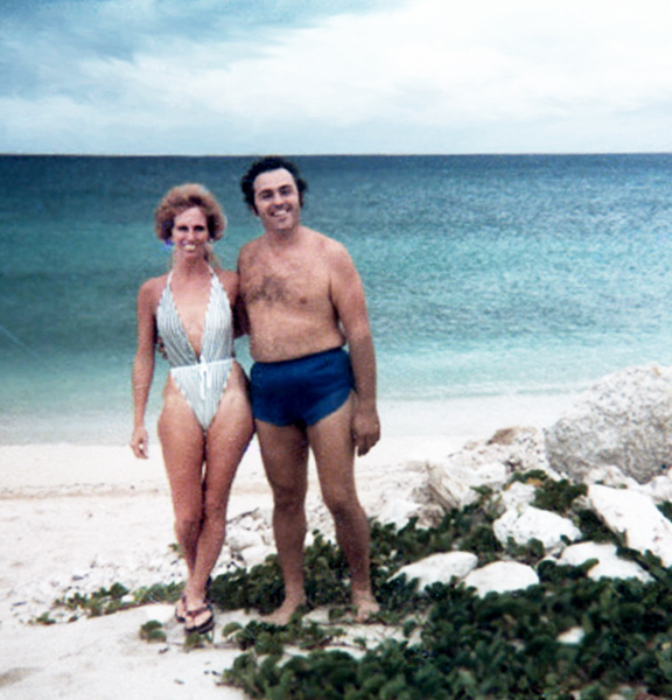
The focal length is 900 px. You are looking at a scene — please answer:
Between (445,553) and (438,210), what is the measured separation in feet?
109

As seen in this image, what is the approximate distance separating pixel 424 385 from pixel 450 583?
9.07 m

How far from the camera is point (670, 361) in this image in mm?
15484

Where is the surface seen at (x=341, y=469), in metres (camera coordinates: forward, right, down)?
(4.46, 0.03, 0.59)

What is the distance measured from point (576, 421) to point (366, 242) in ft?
76.5

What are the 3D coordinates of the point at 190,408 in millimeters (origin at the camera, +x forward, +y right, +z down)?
(4539, -735, 298)

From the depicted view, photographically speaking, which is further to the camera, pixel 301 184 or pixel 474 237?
pixel 474 237

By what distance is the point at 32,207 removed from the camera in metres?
36.5

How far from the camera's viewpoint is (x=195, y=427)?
4.54 metres

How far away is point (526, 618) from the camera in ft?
13.5

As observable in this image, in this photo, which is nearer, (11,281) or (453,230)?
(11,281)

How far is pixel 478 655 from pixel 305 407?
139 cm

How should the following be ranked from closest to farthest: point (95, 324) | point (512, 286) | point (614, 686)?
point (614, 686)
point (95, 324)
point (512, 286)

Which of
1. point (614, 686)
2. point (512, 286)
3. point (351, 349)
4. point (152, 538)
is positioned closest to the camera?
point (614, 686)

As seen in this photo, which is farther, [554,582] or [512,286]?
[512,286]

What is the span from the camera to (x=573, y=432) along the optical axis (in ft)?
19.9

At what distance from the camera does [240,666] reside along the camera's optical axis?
162 inches

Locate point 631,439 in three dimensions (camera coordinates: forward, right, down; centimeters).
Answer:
(598, 197, 60)

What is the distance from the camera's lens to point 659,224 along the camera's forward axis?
1326 inches

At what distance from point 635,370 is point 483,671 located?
116 inches

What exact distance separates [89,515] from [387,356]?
8363 millimetres

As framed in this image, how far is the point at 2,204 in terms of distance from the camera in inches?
1475

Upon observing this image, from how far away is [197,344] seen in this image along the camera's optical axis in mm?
4551
